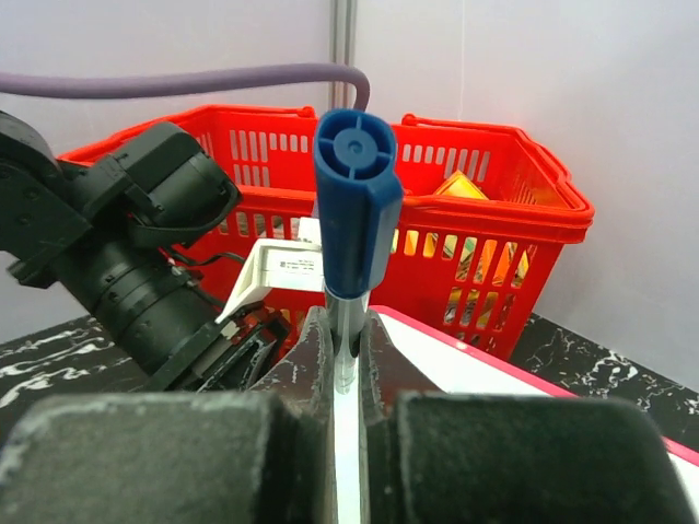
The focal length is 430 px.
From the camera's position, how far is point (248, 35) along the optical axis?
0.618 meters

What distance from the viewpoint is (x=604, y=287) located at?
0.536 meters

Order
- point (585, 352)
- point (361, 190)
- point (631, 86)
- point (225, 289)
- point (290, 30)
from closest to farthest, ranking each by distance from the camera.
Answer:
point (361, 190) < point (225, 289) < point (631, 86) < point (585, 352) < point (290, 30)

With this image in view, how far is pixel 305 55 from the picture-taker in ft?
2.273

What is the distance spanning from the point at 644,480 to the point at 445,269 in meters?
0.330

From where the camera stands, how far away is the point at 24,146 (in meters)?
0.199

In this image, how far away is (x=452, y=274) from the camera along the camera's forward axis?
357 mm

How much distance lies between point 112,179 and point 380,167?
0.227 metres

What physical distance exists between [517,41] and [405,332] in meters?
0.455

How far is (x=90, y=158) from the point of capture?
388mm

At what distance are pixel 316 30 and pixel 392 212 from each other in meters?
0.722

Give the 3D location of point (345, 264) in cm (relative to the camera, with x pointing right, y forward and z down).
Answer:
(-0.1, 8.3, 0.0)

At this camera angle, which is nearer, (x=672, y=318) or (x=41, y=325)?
(x=672, y=318)

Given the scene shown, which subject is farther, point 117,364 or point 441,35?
point 441,35

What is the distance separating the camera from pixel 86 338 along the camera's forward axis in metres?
0.527

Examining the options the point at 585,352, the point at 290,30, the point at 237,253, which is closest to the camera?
the point at 237,253

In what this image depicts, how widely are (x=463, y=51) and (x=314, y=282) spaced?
0.487m

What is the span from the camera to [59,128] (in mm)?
509

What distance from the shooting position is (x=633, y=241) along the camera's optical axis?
0.496 m

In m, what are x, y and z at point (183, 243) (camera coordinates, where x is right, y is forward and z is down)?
(-0.109, 0.281, -0.012)

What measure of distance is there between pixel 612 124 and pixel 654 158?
59mm

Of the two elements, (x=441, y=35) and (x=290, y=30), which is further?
(x=290, y=30)

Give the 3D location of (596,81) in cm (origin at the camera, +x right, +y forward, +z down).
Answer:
(28.0, 47.9, -20.4)
